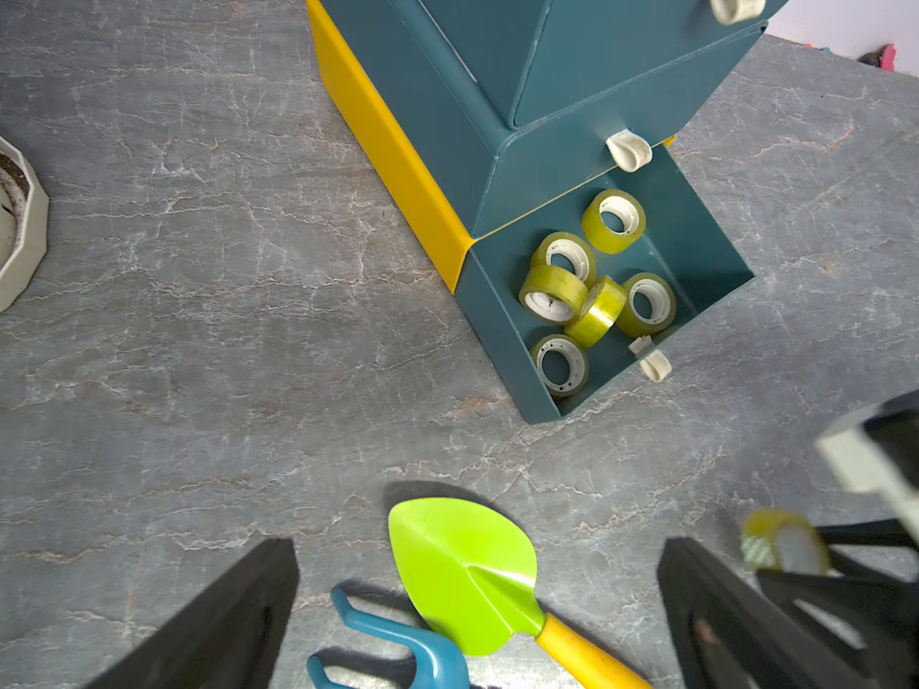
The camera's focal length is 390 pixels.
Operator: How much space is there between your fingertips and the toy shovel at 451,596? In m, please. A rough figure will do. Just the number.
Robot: 0.17
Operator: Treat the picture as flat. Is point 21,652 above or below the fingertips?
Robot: below
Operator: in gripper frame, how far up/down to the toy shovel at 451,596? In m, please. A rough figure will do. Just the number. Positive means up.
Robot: -0.15
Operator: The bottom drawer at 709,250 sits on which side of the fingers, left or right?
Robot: right
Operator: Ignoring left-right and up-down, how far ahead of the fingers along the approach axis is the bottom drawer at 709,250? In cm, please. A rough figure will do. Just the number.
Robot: 23
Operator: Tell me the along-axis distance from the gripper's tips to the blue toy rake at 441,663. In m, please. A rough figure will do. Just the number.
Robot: 0.05
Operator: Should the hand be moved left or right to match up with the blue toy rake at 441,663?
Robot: left
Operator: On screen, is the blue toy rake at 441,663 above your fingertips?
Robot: no
